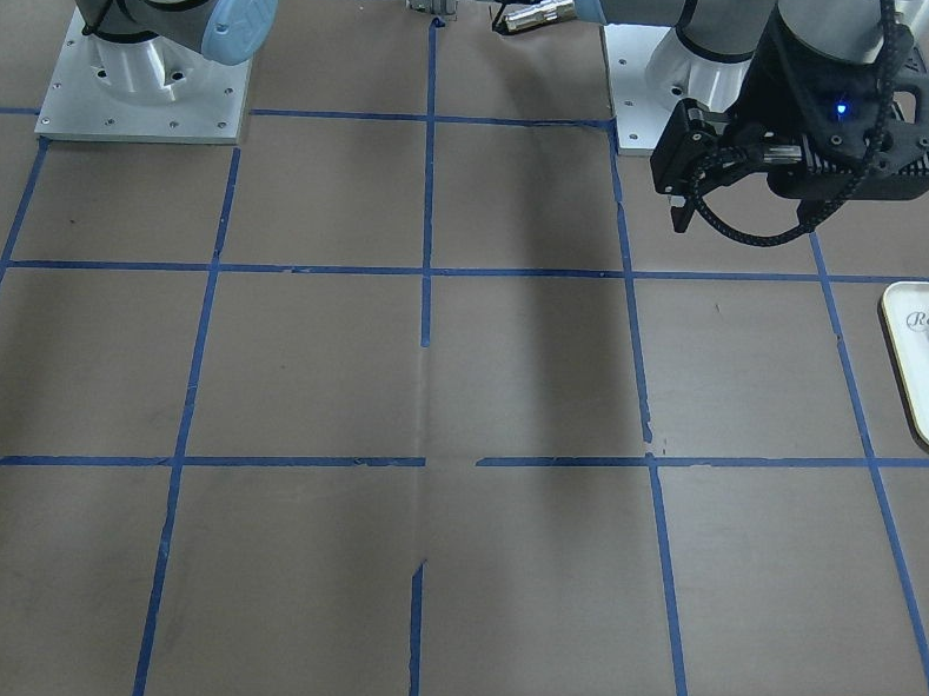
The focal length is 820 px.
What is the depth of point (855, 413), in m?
0.901
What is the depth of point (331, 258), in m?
0.975
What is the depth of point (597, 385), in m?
0.905
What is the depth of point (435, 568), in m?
0.798
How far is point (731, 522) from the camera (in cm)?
83.7
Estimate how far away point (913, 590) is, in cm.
80.8
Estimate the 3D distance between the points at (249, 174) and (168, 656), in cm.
57.3
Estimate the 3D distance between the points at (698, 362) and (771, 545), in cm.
21.6
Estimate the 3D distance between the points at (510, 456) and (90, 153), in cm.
66.2
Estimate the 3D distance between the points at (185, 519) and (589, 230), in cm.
56.3
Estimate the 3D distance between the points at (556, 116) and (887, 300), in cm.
47.5
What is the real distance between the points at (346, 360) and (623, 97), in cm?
53.0
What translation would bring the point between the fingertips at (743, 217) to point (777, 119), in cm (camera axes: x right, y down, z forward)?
-1.7, -3.7, -11.8
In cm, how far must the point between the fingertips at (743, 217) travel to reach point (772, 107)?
12.9
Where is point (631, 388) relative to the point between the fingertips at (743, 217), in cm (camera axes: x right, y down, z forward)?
-2.2, 14.0, 32.9
